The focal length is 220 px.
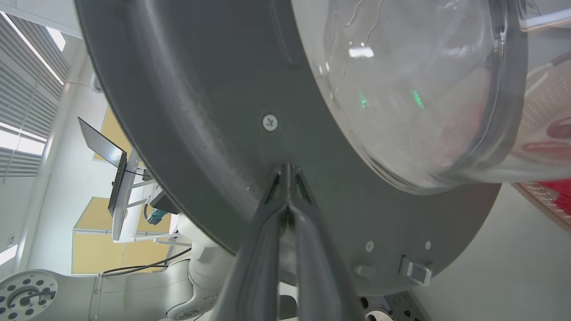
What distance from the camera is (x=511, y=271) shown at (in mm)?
428

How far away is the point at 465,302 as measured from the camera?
0.468m

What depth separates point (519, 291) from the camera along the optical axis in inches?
16.15

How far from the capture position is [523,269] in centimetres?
41.3

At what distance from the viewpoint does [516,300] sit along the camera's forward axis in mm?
410
